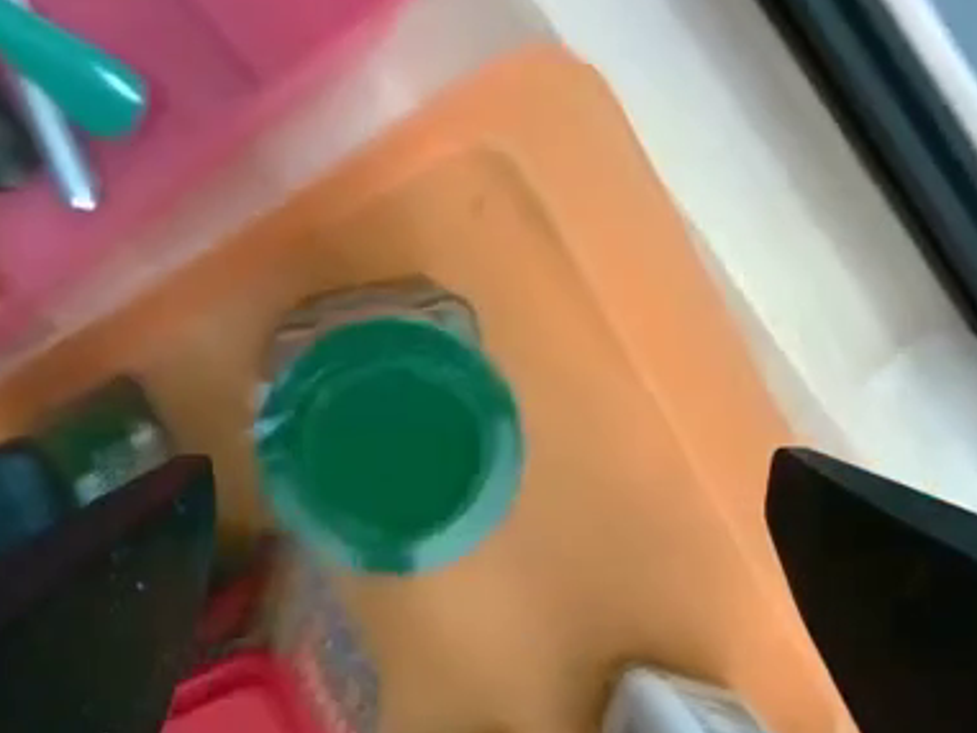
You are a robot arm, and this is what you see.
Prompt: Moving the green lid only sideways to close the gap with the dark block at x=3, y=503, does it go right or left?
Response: left

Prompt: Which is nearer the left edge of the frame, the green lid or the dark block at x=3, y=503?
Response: the dark block

